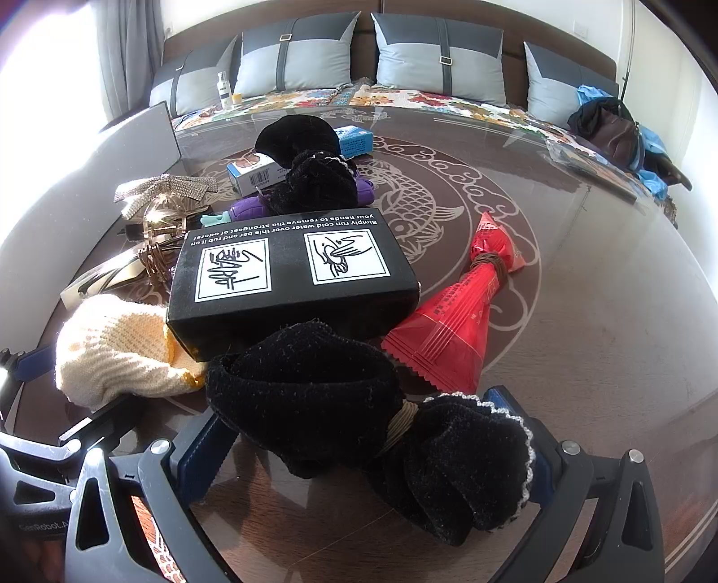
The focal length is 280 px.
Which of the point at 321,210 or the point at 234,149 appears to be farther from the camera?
the point at 234,149

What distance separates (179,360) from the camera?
109mm

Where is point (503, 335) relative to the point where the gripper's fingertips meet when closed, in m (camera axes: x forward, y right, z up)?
(0.002, 0.072, 0.022)

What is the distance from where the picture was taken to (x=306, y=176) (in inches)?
5.38

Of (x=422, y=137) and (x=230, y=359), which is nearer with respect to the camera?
(x=230, y=359)

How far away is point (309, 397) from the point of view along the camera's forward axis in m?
0.064

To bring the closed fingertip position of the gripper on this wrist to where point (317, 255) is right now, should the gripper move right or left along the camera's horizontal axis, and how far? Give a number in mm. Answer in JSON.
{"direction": "left", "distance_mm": 20}

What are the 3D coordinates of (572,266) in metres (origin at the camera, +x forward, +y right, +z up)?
(0.165, 0.159, 0.032)

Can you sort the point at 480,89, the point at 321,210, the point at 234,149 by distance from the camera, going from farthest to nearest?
the point at 480,89
the point at 234,149
the point at 321,210

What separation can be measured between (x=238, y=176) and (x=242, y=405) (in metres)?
0.199

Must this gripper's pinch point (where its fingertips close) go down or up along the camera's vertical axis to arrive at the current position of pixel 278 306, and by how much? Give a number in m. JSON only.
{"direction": "up", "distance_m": 0.037}

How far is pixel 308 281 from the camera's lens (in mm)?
103

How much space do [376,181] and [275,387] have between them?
0.669 feet

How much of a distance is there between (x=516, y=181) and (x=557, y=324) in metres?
0.183

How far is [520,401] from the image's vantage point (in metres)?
0.110

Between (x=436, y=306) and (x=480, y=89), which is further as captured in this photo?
(x=480, y=89)

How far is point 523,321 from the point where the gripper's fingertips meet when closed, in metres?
0.094

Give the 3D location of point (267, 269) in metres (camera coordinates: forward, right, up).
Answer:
(0.103, -0.037, 0.015)

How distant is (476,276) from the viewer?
11.9 cm

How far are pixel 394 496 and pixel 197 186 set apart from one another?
22.0 centimetres

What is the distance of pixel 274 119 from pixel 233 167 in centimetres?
26.3

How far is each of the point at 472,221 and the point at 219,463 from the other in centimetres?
21.0

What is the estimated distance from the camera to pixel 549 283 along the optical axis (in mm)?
154

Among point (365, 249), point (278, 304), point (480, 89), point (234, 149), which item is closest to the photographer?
point (278, 304)

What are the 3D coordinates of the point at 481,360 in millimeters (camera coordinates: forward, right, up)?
(103, 47, -21)

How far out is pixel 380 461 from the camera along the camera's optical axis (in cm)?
7.6

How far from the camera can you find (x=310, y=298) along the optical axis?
0.322 ft
